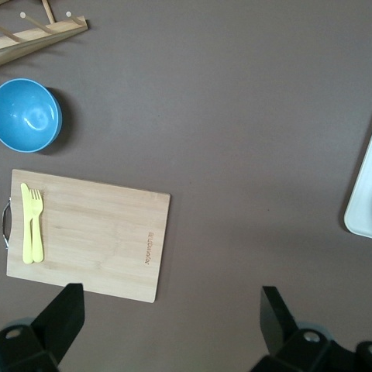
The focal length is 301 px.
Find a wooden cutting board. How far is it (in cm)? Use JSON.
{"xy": [97, 233], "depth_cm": 62.5}
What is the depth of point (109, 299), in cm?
65.3
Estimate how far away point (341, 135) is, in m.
0.579
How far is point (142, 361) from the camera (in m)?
0.673
